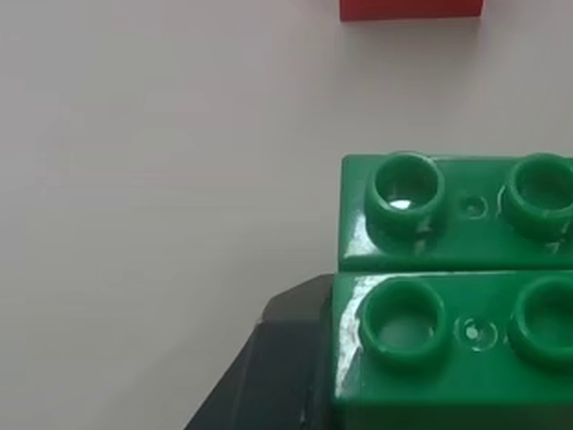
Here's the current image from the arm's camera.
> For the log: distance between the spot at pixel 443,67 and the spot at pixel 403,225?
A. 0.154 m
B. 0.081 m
B
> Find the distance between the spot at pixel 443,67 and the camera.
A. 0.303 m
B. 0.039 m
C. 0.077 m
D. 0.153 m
D
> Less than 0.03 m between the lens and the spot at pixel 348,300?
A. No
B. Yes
A
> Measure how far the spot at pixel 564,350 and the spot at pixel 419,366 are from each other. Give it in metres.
0.015 m
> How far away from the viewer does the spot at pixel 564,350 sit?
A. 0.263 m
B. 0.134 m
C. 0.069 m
C
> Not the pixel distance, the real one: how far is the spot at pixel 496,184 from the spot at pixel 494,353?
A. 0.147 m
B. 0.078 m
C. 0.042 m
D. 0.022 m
D
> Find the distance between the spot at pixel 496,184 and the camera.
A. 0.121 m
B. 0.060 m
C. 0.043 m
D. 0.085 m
D
